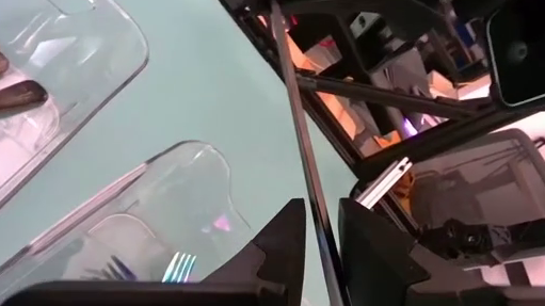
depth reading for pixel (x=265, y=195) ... 17 inches
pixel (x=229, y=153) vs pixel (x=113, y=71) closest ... Pixel (x=113, y=71)
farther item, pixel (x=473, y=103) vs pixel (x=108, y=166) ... Pixel (x=473, y=103)
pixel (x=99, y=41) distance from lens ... 13 inches
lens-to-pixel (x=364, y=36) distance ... 8 inches
